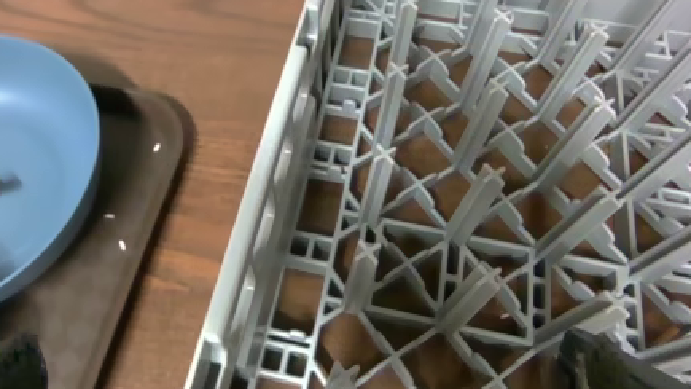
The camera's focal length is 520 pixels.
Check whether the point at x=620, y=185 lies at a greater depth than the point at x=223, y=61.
No
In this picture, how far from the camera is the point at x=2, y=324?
28.9 centimeters
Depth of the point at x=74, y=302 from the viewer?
29.9 centimeters
